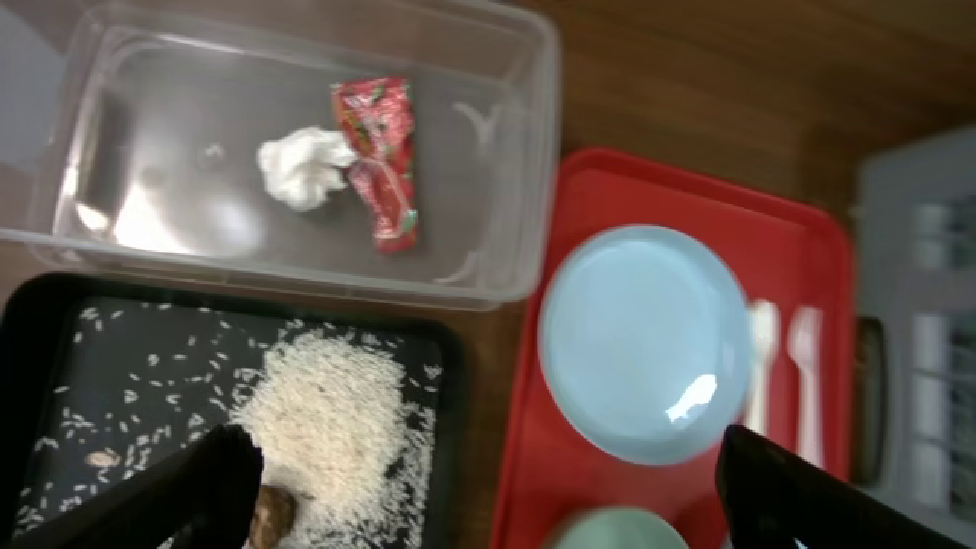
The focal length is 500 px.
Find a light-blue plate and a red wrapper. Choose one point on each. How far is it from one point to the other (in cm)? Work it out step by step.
Light-blue plate: pixel (645, 340), depth ≈ 40.0 cm
Red wrapper: pixel (371, 104), depth ≈ 36.5 cm
Offset across the image ≈ 27.9 cm
Depth offset = 40.0 - 36.5 = 3.5 cm
Total distance = sqrt(offset across the image^2 + depth offset^2) = sqrt(27.9^2 + 3.5^2) = 28.1 cm
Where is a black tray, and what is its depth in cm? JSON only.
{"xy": [55, 345], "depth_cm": 30.9}
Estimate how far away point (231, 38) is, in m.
0.36
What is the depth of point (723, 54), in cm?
46.4
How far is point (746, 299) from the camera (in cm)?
42.9
